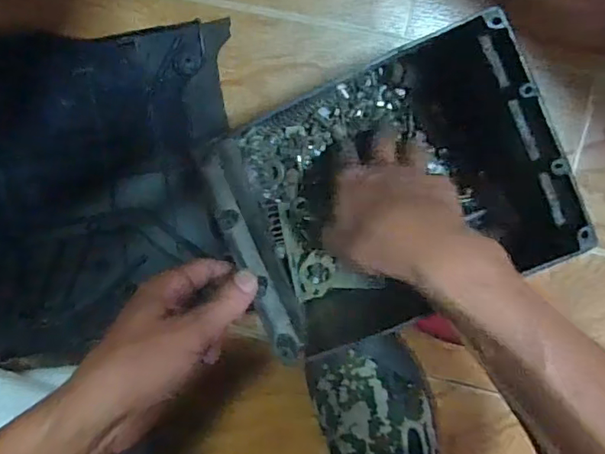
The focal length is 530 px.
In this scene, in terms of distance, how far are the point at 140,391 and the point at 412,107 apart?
31.8 cm

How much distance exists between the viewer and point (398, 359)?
19.67 inches

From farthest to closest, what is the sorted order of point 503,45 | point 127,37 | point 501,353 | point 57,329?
1. point 57,329
2. point 127,37
3. point 503,45
4. point 501,353

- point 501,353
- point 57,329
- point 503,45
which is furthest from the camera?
point 57,329

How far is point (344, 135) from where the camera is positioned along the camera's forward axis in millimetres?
470

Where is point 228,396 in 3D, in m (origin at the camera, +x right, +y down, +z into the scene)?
(-0.077, 0.166, 0.547)

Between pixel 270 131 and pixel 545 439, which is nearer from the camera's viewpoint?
pixel 545 439

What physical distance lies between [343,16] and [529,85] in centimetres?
18.8

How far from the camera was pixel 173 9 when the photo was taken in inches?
17.86

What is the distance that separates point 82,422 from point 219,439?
289mm

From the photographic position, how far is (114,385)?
297 mm

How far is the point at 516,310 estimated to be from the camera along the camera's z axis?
11.86 inches

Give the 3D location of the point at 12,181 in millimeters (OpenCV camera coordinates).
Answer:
(-288, -44, 492)

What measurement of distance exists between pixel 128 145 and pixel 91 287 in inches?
5.70

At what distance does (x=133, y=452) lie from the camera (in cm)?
54.6

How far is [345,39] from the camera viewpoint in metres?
0.463

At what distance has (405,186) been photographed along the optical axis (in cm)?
36.2

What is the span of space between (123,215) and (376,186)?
256mm

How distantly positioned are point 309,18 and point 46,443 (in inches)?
15.08

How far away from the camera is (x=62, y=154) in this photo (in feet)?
1.583

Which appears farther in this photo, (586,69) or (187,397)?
(187,397)

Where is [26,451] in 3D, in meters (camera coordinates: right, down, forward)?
(-0.144, 0.116, 0.273)

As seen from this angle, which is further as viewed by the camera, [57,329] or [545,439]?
[57,329]
